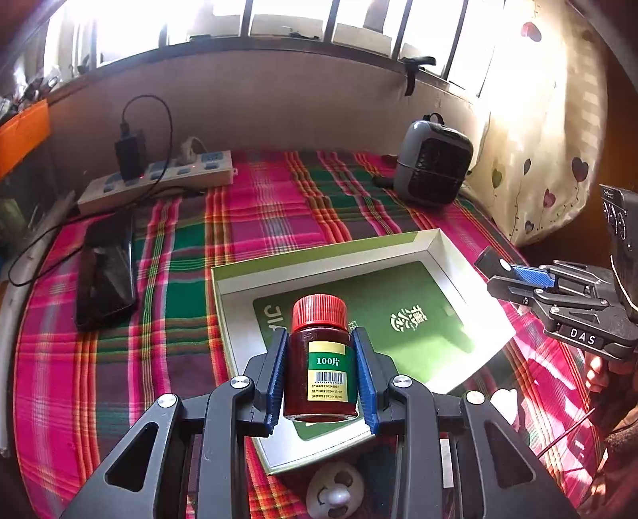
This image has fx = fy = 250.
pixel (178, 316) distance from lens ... 17.4 centimeters
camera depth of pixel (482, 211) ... 41.5 centimeters
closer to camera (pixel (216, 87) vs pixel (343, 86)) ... pixel (216, 87)
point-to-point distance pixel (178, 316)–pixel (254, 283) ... 7.1 centimeters
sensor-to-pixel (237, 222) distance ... 25.8 centimeters
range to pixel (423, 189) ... 32.8 centimeters
